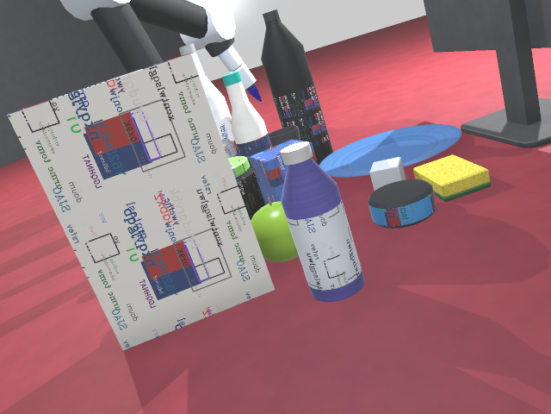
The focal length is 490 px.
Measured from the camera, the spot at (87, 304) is 28.2 inches away.
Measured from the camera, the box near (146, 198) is 20.4 inches away.
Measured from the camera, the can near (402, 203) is 24.1 inches away.
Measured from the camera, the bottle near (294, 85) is 37.9 inches away.
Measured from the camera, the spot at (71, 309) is 28.2 inches away.
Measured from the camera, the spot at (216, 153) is 20.5 inches away.
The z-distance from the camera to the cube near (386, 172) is 28.6 inches.
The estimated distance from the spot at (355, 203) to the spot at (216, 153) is 11.8 inches.
